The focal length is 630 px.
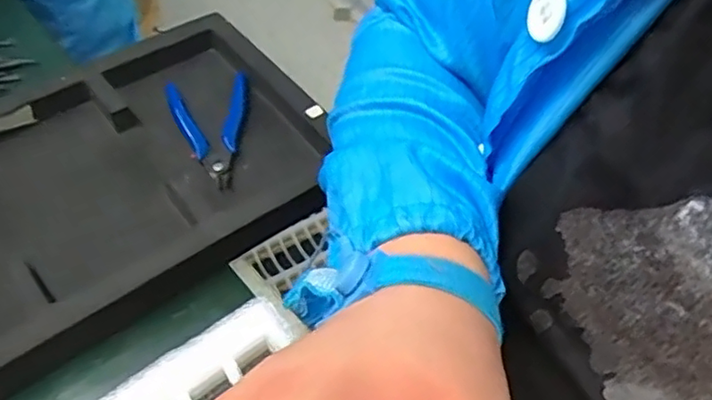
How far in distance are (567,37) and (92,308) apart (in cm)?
30.3

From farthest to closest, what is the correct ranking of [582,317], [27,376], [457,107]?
[27,376]
[457,107]
[582,317]

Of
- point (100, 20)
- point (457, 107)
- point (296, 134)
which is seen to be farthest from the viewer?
point (100, 20)

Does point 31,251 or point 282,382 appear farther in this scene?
point 31,251

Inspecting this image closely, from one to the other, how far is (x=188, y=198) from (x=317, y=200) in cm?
9.1

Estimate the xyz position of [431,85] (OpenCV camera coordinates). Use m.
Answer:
(0.038, -0.058, 0.321)

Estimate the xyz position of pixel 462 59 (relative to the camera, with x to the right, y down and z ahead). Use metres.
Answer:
(0.056, -0.074, 0.330)

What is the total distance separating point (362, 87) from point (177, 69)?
0.26 m

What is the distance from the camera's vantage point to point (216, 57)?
1.830 ft

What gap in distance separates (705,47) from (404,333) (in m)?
0.12

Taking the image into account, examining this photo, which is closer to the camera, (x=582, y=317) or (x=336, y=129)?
(x=582, y=317)

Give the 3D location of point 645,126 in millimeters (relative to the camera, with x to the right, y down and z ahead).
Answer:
(91, -23, 199)

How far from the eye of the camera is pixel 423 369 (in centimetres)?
16.7

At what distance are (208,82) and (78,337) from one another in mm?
257

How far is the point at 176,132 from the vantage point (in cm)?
49.5

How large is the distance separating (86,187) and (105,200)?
0.03 meters

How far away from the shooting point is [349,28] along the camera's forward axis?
1.93m

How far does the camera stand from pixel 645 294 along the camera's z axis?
20.9 cm

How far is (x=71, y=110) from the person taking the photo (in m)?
0.50

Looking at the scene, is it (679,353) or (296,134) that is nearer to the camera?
(679,353)

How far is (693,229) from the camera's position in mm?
191

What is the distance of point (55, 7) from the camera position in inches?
30.30

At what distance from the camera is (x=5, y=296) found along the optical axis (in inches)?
15.29
